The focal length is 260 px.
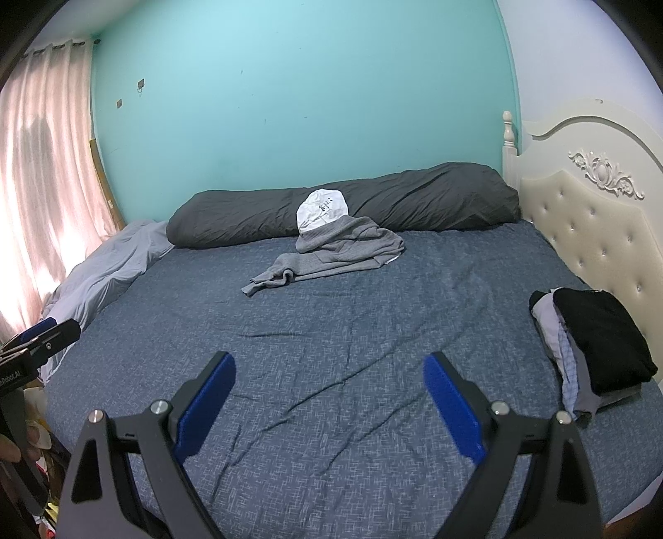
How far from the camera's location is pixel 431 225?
1.001m

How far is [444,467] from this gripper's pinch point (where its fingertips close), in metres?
0.380

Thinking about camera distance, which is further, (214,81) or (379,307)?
(214,81)

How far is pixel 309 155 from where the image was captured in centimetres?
120.5

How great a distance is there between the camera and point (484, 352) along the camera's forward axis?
19.58 inches

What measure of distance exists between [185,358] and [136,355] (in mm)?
210

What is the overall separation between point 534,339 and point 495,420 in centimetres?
62.5

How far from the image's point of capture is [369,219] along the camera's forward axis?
1.014 m

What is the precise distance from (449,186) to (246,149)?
106.2 centimetres

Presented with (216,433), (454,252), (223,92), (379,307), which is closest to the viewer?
(216,433)

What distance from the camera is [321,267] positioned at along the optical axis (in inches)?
35.29

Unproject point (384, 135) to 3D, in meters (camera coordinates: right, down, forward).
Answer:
(0.275, -0.743, 1.091)

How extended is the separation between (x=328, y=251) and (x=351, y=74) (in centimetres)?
91.7

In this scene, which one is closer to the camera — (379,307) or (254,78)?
(379,307)

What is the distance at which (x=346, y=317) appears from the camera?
682mm

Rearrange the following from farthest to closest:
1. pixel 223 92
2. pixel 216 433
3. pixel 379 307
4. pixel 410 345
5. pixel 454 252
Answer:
pixel 223 92, pixel 454 252, pixel 379 307, pixel 410 345, pixel 216 433

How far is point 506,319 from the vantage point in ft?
1.837

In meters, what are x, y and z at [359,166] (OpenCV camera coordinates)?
(0.154, -0.605, 1.201)

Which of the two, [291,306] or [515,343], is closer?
[515,343]

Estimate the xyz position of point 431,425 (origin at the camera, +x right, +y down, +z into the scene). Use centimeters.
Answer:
(19.0, 26.1, 39.4)

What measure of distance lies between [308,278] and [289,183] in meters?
0.701

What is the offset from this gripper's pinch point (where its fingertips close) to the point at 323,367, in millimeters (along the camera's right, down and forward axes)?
(-15, 150, 421)

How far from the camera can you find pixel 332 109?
41.48 inches

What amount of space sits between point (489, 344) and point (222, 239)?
115.6cm

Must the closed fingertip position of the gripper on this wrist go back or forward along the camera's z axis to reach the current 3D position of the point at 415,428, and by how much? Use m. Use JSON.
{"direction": "forward", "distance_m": 0.268}

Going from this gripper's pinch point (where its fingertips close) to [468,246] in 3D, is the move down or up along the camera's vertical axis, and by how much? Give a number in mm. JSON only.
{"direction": "up", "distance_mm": 185}

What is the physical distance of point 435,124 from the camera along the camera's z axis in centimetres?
100.7
